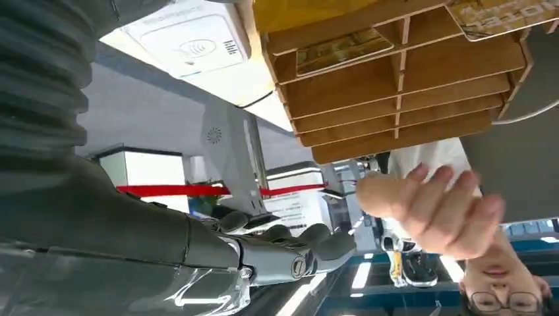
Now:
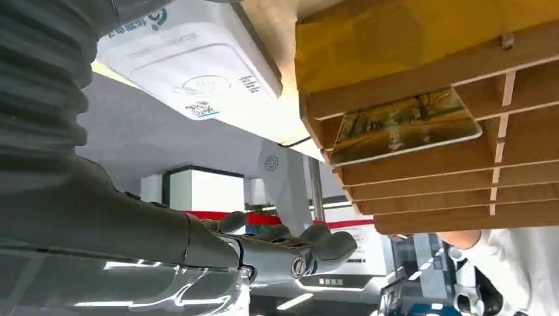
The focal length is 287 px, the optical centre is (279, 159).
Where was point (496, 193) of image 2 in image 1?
[399, 118]
